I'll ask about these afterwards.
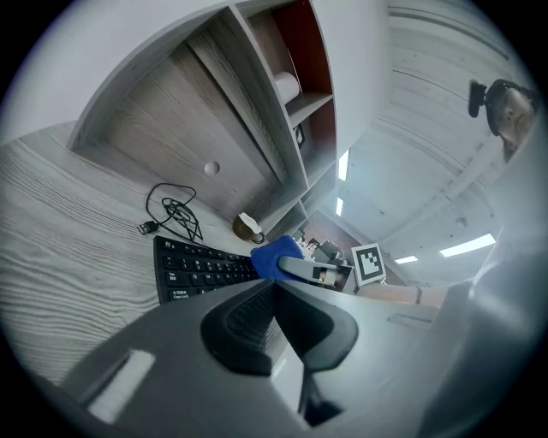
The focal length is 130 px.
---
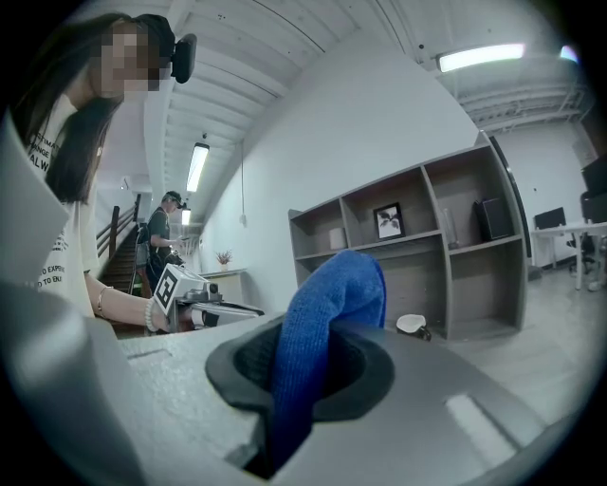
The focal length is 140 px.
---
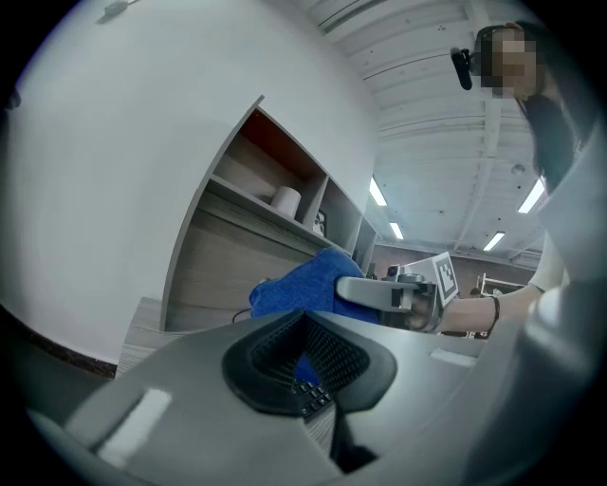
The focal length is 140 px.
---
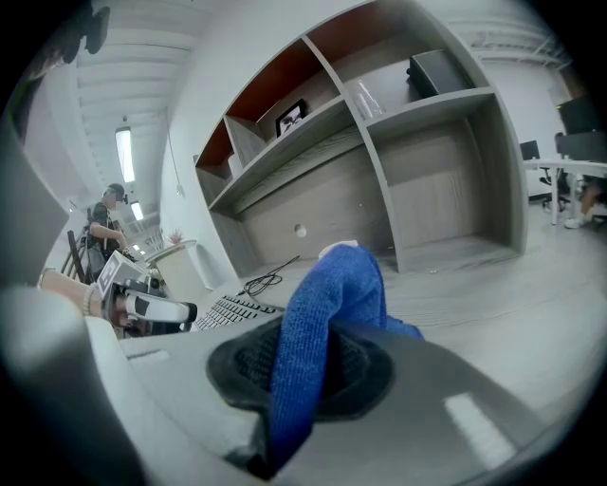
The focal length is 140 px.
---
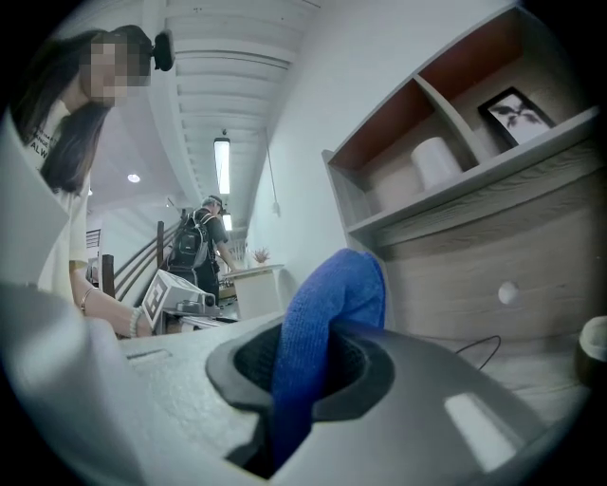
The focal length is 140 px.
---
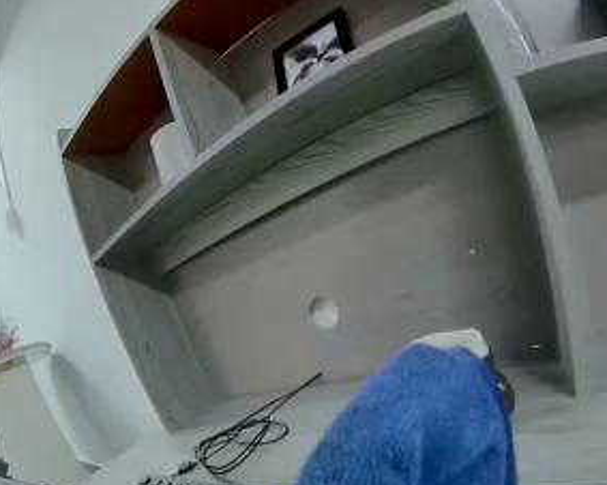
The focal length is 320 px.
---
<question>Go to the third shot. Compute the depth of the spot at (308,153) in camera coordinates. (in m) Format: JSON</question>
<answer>{"answer_m": 0.40}</answer>
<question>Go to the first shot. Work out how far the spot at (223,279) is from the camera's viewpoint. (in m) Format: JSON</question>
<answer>{"answer_m": 0.16}</answer>
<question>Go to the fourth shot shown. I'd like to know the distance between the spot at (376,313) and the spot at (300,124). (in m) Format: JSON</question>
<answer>{"answer_m": 0.32}</answer>
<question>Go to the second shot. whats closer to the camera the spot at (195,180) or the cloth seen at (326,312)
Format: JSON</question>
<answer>{"answer": "cloth seen at (326,312)"}</answer>
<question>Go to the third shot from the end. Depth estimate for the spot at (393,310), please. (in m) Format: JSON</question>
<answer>{"answer_m": 0.17}</answer>
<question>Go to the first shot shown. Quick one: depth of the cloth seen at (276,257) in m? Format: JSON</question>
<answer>{"answer_m": 0.23}</answer>
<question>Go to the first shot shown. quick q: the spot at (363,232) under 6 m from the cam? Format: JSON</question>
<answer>{"answer": true}</answer>
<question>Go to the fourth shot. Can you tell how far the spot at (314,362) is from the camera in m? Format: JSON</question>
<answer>{"answer_m": 0.07}</answer>
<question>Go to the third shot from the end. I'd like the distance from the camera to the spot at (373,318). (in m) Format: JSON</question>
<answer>{"answer_m": 0.10}</answer>
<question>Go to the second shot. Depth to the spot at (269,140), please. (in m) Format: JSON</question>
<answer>{"answer_m": 1.27}</answer>
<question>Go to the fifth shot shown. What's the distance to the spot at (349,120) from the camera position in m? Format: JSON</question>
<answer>{"answer_m": 0.49}</answer>
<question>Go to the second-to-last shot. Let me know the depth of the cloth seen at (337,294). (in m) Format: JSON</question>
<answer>{"answer_m": 0.08}</answer>
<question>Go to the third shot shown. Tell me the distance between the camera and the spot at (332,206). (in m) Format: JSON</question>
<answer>{"answer_m": 0.70}</answer>
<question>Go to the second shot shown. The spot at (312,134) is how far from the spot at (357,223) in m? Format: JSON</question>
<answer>{"answer_m": 0.75}</answer>
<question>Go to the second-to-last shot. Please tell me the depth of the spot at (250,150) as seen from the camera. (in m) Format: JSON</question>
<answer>{"answer_m": 2.02}</answer>
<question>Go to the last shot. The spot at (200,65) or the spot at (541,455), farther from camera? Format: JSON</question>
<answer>{"answer": "spot at (200,65)"}</answer>
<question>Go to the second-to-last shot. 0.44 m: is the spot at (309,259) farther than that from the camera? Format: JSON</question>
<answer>{"answer": true}</answer>
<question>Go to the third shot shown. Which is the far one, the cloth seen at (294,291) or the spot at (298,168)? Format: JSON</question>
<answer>{"answer": "spot at (298,168)"}</answer>
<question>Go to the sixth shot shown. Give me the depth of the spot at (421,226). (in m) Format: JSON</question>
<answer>{"answer_m": 0.39}</answer>
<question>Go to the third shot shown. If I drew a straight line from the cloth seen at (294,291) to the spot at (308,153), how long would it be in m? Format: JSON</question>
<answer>{"answer_m": 0.41}</answer>
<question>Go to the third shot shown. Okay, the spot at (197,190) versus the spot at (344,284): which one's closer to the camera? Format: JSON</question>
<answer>{"answer": "spot at (344,284)"}</answer>
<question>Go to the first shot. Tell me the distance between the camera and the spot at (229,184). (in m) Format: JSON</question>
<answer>{"answer_m": 0.46}</answer>
